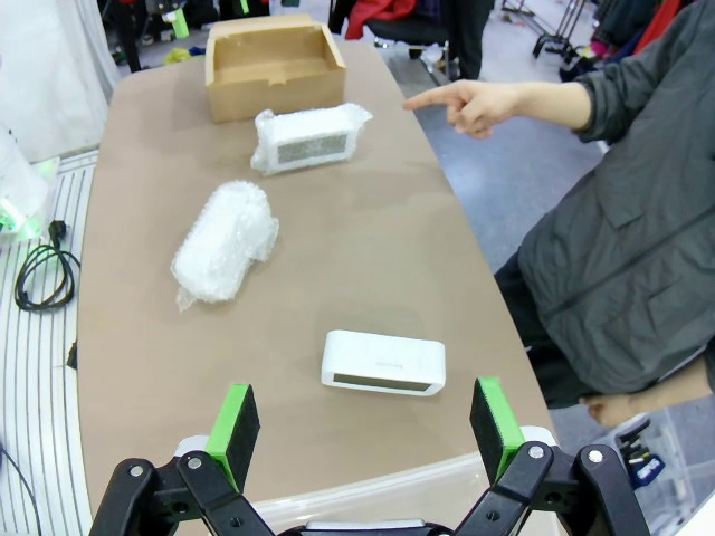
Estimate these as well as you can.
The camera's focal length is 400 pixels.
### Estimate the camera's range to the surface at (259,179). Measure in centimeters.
Estimated at 62.1 centimeters.

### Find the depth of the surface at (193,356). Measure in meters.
0.475 meters or so.

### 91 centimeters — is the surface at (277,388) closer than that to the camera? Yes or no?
Yes.

